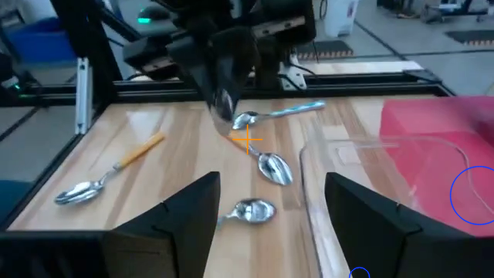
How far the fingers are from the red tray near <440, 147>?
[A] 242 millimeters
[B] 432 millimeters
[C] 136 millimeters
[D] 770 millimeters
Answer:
B
